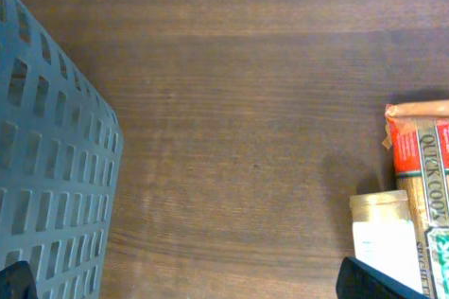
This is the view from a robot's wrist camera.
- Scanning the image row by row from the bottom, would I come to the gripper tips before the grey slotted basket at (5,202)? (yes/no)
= yes
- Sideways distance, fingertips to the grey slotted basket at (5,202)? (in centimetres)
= left 10.2
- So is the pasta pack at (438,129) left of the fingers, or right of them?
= right
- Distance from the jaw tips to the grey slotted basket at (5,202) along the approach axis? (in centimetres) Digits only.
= 7.4
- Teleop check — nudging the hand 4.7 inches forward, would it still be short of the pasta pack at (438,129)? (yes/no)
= yes
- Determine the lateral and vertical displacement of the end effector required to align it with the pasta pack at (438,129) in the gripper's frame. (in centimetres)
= right 23.8, down 2.2
